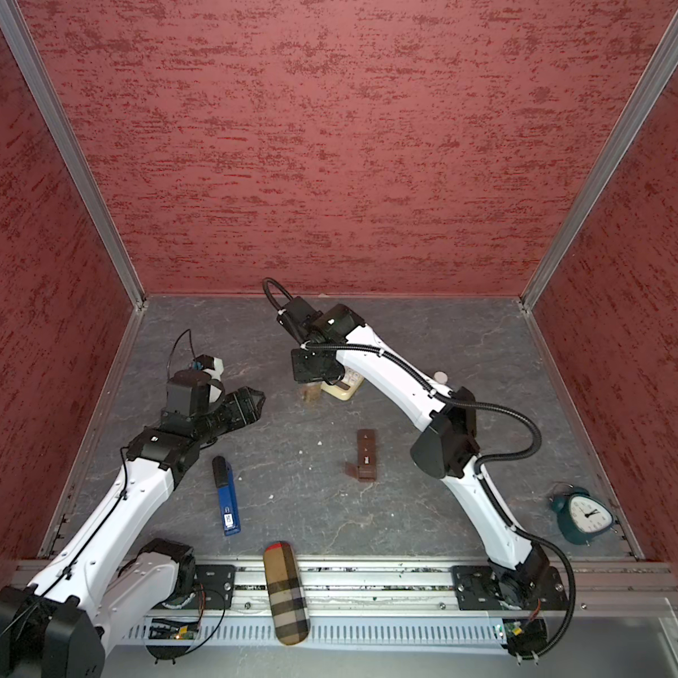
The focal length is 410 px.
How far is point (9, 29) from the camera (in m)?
0.730
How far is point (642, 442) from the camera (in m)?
0.845
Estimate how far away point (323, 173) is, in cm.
95.2
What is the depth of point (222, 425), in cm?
70.7
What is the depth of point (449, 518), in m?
0.843
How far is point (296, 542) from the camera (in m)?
0.815
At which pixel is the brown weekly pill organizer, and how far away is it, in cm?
(365, 469), 89.2 cm
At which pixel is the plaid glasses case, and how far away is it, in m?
(286, 590), 0.725 m
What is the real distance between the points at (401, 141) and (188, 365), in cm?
75.5
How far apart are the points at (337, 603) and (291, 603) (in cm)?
9.3
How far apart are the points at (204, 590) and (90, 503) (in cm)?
31.5
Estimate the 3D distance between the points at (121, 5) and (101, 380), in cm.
83.2
